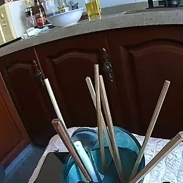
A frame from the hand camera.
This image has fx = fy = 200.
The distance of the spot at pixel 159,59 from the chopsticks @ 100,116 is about 18.7 inches.
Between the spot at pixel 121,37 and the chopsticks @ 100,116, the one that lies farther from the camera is the spot at pixel 121,37.
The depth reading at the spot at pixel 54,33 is 32.5 inches.
